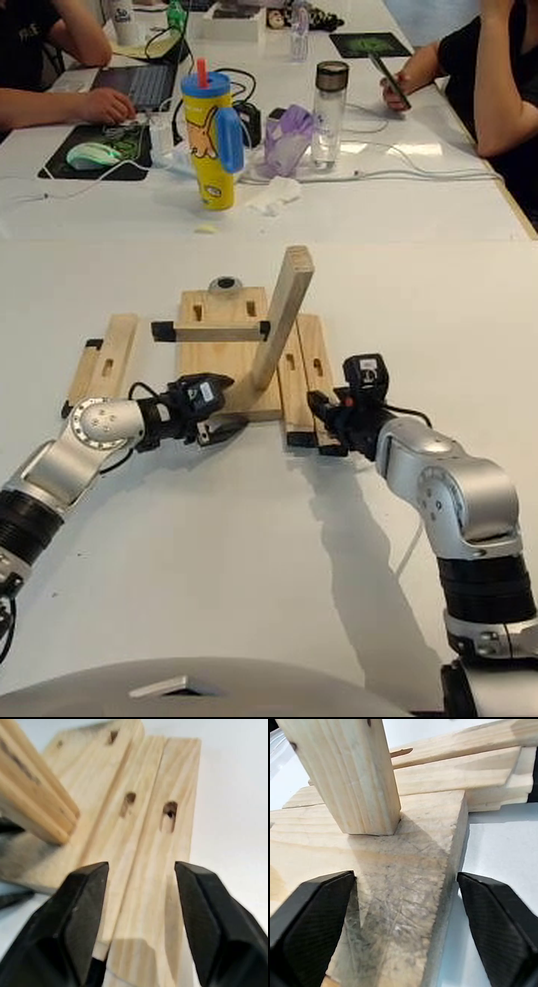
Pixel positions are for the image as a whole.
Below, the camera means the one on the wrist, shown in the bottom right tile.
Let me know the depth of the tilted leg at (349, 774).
0.090 m
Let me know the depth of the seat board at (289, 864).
0.133 m
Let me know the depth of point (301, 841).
0.144 m
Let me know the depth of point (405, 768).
0.157 m
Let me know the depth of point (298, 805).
0.192 m
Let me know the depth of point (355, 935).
0.082 m
